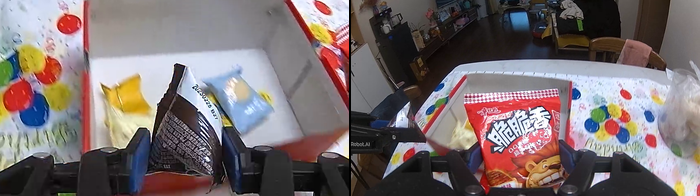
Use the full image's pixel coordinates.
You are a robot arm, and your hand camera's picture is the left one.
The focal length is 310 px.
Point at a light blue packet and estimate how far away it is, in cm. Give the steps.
Location: (240, 98)
Edge pixels: (223, 74), (258, 125)
Size in the image = sqrt((258 - 223)^2 + (125 - 74)^2) = 62 px
Actual size ≈ 8.2 cm
Distance = focal length * actual size / size in the image = 310 * 8.2 / 62 = 41.0 cm
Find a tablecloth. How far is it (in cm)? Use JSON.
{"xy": [16, 84], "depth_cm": 37.6}
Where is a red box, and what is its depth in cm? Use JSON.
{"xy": [296, 51], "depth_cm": 40.4}
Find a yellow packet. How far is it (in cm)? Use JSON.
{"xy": [125, 94], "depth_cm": 37.2}
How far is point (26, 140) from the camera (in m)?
0.328
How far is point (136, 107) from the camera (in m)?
0.363
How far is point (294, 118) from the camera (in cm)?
41.1
